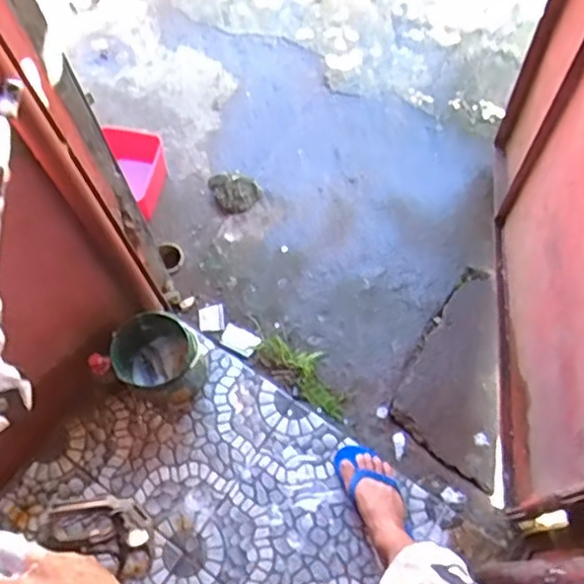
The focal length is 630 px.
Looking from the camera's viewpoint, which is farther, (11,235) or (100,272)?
(100,272)

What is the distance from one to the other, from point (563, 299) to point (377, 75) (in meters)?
1.073

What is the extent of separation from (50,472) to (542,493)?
1041 mm

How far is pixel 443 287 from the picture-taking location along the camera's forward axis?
1607 mm

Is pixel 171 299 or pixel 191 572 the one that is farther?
pixel 171 299

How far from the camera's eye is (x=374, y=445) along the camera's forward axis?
1.447m

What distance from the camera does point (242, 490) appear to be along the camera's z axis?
1390mm

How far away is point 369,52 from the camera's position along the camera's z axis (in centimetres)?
196.8

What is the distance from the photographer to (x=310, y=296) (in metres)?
1.615

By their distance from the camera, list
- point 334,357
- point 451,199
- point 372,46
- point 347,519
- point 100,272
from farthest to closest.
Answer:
point 372,46
point 451,199
point 334,357
point 347,519
point 100,272

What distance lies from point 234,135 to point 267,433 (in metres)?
0.905

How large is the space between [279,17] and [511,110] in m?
0.836

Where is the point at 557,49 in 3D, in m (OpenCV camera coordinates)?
(0.534, -0.487, 1.257)

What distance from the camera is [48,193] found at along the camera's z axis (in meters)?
0.972

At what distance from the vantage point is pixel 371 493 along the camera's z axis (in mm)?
1328

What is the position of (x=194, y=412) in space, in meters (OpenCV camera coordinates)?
(-0.225, 0.280, 1.448)

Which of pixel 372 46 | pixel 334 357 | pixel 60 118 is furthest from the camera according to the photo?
pixel 372 46

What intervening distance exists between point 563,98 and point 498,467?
0.798m

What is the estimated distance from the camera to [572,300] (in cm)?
107.3

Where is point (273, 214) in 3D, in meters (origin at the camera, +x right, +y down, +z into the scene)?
(-0.050, -0.213, 1.716)

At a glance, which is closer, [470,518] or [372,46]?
[470,518]

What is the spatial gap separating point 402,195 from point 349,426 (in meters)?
0.662

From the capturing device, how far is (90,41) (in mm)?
1970
